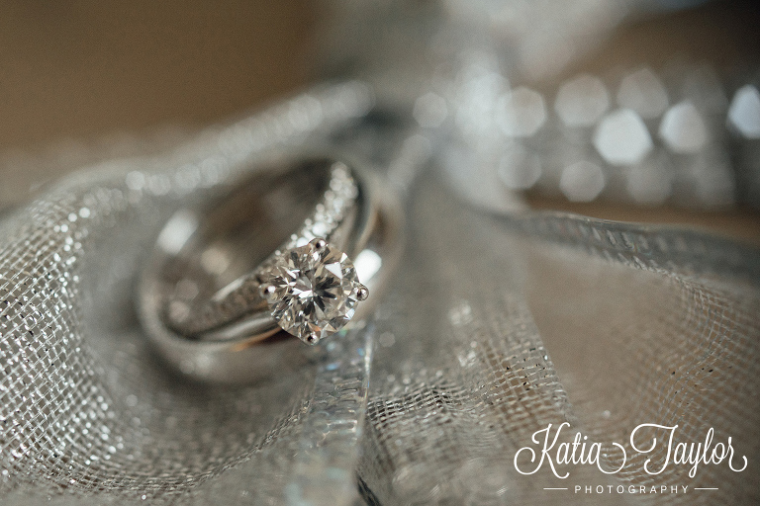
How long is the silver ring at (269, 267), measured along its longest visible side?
0.8 inches.
